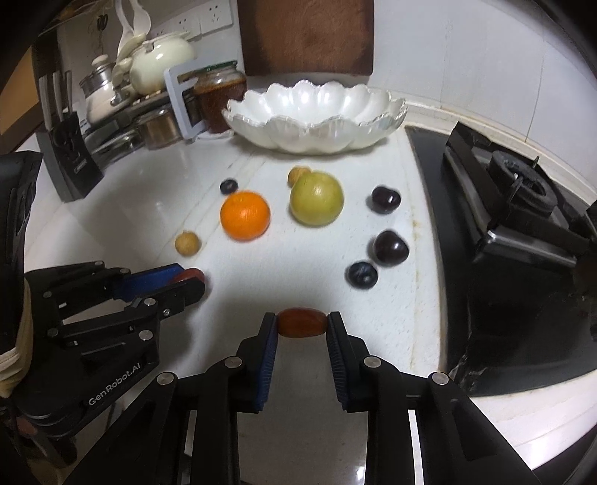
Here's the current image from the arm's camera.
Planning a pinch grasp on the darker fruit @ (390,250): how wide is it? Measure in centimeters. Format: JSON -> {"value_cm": 2.8}
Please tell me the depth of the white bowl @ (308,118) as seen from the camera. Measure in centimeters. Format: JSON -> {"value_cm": 37.5}
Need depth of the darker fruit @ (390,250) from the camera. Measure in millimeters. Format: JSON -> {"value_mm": 162}
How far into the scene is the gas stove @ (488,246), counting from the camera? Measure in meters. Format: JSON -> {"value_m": 0.173}
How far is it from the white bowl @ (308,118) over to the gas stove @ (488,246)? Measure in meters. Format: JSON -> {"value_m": 0.363}
